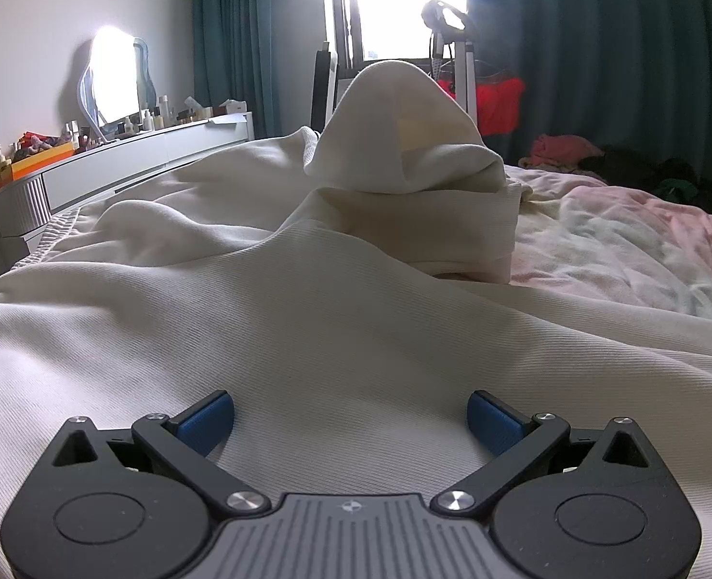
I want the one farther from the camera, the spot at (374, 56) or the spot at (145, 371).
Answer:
the spot at (374, 56)
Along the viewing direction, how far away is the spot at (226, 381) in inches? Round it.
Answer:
around 6 inches
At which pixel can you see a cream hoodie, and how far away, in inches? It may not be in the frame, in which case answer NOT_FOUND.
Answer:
(301, 321), 7 inches
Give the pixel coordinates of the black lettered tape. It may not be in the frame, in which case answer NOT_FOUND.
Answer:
NOT_FOUND
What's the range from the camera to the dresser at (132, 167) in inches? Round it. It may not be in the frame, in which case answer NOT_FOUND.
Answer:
around 39 inches
